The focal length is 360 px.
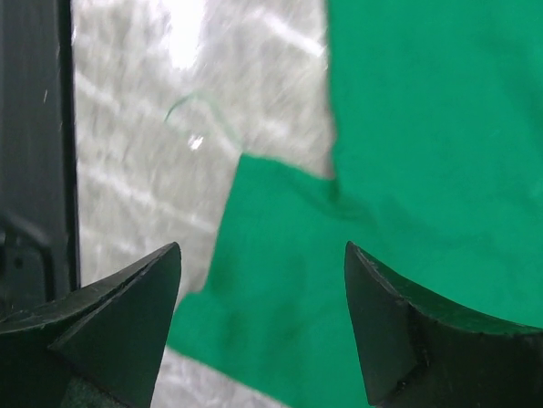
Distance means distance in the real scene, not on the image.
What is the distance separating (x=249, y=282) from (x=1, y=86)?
18.9 cm

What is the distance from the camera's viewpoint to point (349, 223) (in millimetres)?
229

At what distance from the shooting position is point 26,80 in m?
0.21

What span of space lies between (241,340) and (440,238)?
0.15m

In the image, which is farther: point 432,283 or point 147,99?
point 432,283

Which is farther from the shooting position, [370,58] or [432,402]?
[370,58]

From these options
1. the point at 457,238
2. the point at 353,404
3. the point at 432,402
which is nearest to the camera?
the point at 432,402

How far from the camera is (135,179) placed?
0.22m

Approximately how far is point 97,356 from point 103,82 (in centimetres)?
17.9

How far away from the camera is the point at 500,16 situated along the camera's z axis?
0.675ft

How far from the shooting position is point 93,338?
0.08m

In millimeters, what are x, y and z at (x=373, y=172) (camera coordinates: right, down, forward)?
(63, -19, 222)

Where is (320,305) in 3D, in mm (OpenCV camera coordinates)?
(33, 68, 240)

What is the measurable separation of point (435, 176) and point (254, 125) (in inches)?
4.62

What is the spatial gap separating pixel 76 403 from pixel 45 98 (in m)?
0.20

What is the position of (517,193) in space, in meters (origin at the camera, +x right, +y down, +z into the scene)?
(0.157, -0.007, 0.226)

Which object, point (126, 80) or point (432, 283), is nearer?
point (126, 80)

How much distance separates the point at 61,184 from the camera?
0.22m

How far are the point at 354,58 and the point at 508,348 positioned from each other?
195 millimetres

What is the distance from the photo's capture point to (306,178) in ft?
0.73

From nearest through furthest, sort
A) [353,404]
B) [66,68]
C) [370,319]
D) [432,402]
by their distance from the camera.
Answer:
[432,402] → [370,319] → [66,68] → [353,404]

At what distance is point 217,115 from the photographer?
21.6 cm

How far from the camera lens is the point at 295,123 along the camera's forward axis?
21.8cm
